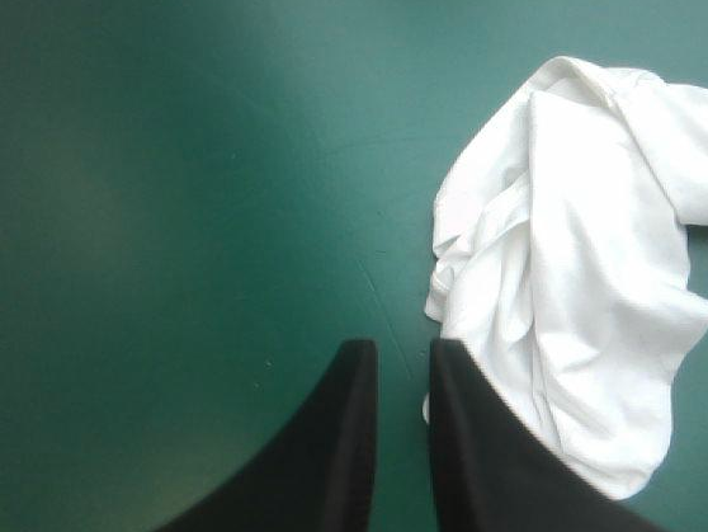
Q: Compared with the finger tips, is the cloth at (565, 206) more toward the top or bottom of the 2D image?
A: top
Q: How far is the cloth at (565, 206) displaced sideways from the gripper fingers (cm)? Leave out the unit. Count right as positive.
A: 8.8
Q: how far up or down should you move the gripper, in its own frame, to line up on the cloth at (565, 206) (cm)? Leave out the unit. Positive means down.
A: 4.1
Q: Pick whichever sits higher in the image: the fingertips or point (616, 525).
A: the fingertips
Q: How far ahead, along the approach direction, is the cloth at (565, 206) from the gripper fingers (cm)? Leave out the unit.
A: 21.5
